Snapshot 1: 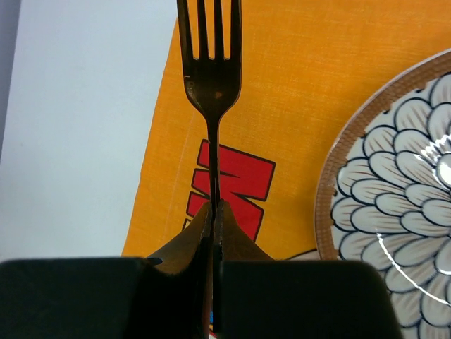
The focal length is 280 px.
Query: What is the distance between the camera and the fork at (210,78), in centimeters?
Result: Maybe 11.8 cm.
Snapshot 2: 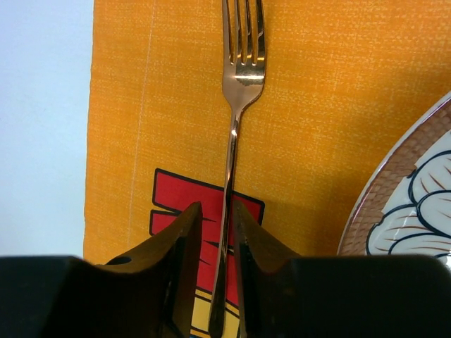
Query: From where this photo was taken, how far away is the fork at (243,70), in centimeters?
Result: 14.7 cm, roughly.
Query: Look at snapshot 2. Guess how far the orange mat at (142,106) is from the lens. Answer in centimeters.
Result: 18.0 cm.
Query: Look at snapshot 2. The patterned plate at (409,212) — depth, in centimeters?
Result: 11.5 cm.
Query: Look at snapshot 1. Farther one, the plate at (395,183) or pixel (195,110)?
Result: Farther: pixel (195,110)
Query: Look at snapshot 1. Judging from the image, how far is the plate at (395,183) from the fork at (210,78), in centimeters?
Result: Roughly 15.3 cm.
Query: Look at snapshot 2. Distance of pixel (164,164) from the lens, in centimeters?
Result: That's 18.0 cm.
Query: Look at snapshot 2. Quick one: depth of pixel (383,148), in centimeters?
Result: It's roughly 12.8 cm from the lens.
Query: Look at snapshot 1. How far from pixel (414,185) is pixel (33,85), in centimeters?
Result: Best guess: 44.6 cm.
